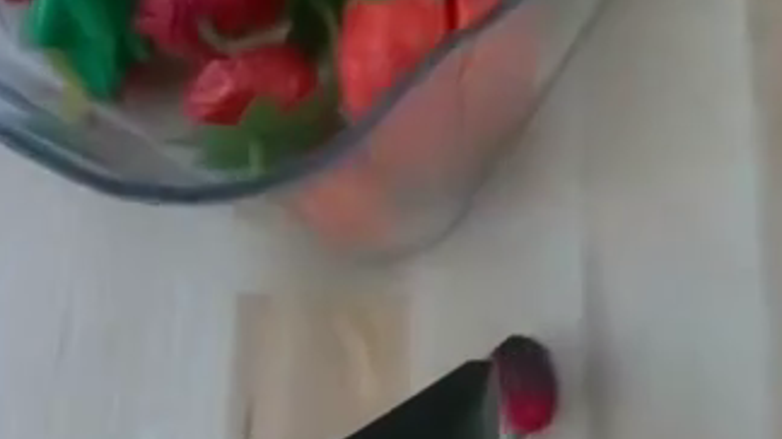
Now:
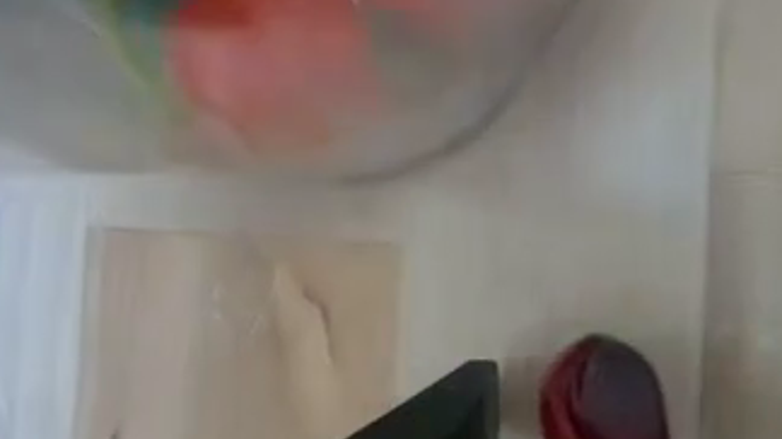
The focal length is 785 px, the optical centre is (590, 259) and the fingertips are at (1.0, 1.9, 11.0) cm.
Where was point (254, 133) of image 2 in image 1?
[329, 232]
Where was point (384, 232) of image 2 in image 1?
[400, 290]
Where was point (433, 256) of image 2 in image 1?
[428, 301]
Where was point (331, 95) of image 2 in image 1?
[371, 212]
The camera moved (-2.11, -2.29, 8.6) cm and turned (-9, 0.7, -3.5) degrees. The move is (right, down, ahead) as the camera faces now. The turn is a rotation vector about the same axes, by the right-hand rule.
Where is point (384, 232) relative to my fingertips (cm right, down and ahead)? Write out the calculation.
Same point in image 1: (400, 290)
Lens distortion: small
Corrected for the turn = (400, 290) rotated by (9, -0.7, 3.5) degrees = (391, 154)
Parallax in y = 154 - 232 = -78 px
Pixels from centre = 154 - 259 = -105 px
Depth = (focal length × move down - pixels from centre × move ahead) / parallax = (785 × (-2.29) - (-105) × 8.6) / (-78) = (-1797.65 - (-903)) / (-78) = -894.65 / (-78) = 11.5 cm
Right of the camera = (x - centre x) × depth / focal length = (384 - 590) × 11.5 / 785 = -3.0 cm
Down from the camera = (y - centre y) × depth / focal length = (232 - 259) × 11.5 / 785 = -0.4 cm
Offset = (right, down, depth) - fingertips = (-3.0, -0.4, 11.5) - (1.0, 1.9, 11.0) = (-4.0, -2.3, 0.5) cm
Between the fingers? no
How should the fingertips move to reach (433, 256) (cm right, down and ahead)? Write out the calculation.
Same point in image 1: (428, 301)
Lens distortion: small
Corrected for the turn = (428, 301) rotated by (9, -0.7, 3.5) degrees = (419, 167)
Parallax in y = 167 - 256 = -89 px
Pixels from centre = 167 - 259 = -92 px
Depth = (focal length × move down - pixels from centre × move ahead) / parallax = (785 × (-2.29) - (-92) × 8.6) / (-89) = (-1797.65 - (-791.2)) / (-89) = -1006.45 / (-89) = 11.3 cm
Right of the camera = (x - centre x) × depth / focal length = (433 - 590) × 11.3 / 785 = -2.3 cm
Down from the camera = (y - centre y) × depth / focal length = (256 - 259) × 11.3 / 785 = 0.0 cm
Offset = (right, down, depth) - fingertips = (-2.3, 0.0, 11.3) - (1.0, 1.9, 11.0) = (-3.3, -1.9, 0.3) cm
Between the fingers? maybe
